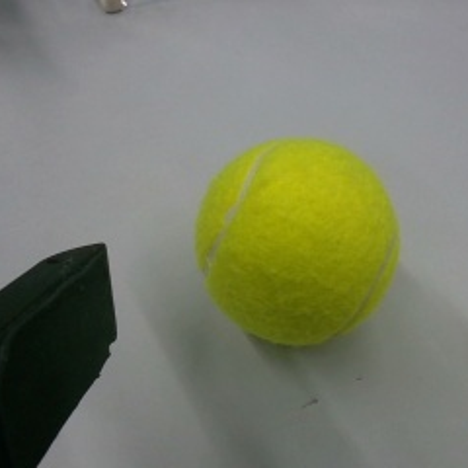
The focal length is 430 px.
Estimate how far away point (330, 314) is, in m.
0.117
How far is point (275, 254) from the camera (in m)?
0.110
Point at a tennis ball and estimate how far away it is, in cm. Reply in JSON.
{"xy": [299, 238], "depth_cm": 11.0}
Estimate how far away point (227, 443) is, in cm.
13.5
